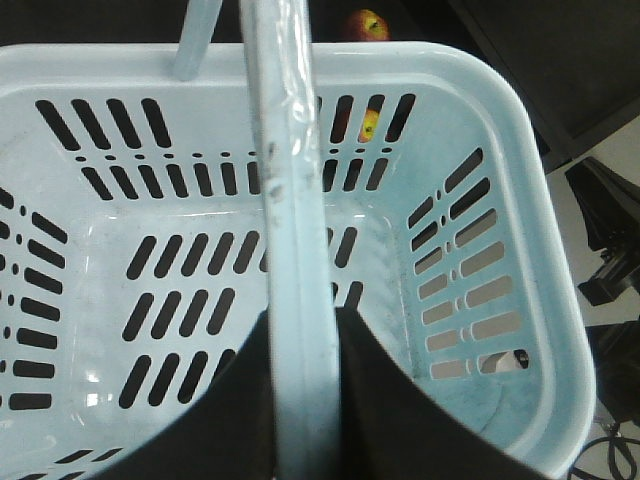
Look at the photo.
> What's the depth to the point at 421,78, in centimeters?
23.7 cm.
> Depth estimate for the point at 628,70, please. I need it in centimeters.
90.0 cm.
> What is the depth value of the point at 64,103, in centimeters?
23.6 cm.
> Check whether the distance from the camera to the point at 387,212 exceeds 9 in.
Yes.
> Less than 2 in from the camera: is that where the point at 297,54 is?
No.
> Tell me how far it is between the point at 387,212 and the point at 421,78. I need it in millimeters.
124 mm.
